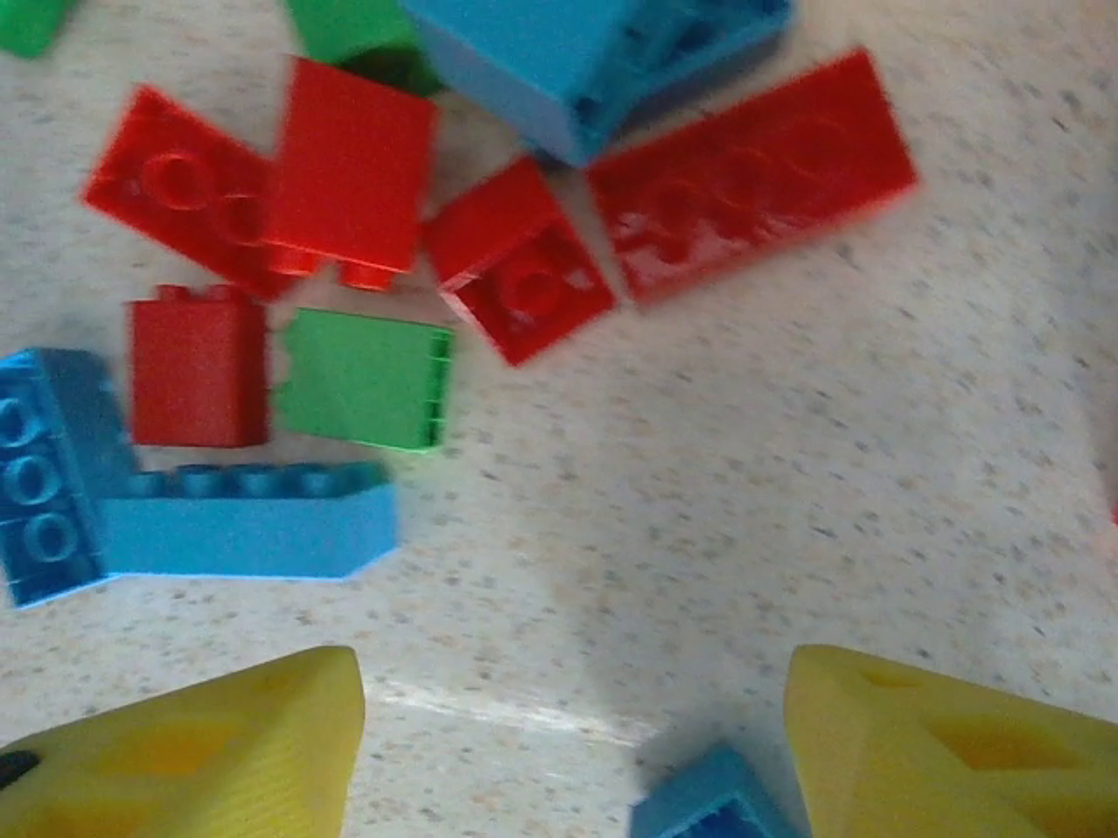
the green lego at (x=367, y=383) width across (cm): 3.9
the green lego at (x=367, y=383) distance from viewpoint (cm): 16.8
